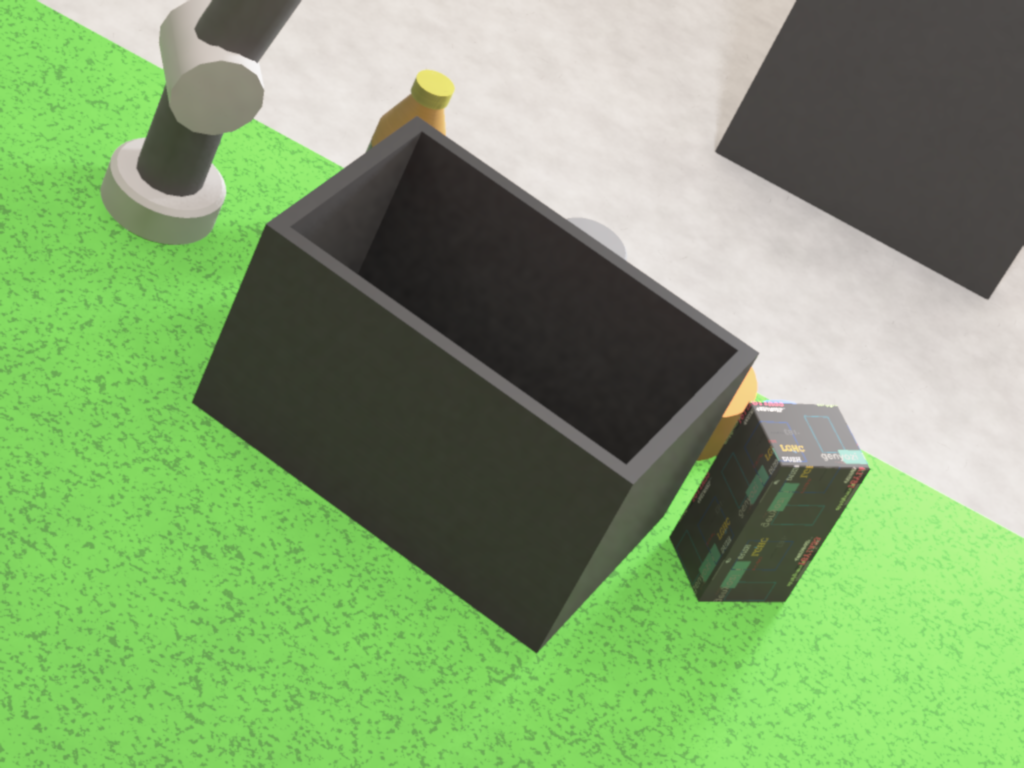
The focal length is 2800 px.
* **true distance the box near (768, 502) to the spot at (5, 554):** 52 centimeters.
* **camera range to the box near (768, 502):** 194 centimeters.
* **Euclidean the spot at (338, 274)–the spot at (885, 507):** 54 centimeters.
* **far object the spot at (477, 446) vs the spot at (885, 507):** The spot at (885, 507).
